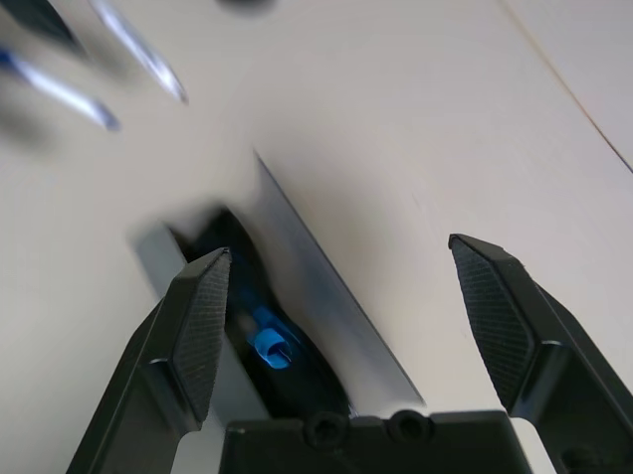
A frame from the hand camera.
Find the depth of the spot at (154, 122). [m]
~0.270 metres.
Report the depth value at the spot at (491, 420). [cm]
~6.3 centimetres.
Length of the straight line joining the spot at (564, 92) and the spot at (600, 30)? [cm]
~12.9 centimetres.
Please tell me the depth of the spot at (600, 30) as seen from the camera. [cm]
~43.7 centimetres.
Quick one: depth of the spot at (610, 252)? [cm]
~31.5 centimetres.
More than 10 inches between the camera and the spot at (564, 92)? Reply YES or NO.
YES.
